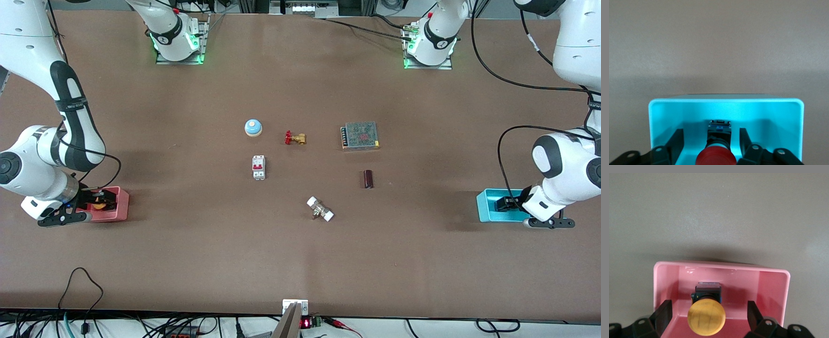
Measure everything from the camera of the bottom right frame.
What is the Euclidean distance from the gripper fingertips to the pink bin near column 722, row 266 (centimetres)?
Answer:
5.4
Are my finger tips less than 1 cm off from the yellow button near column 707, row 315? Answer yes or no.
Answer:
No.
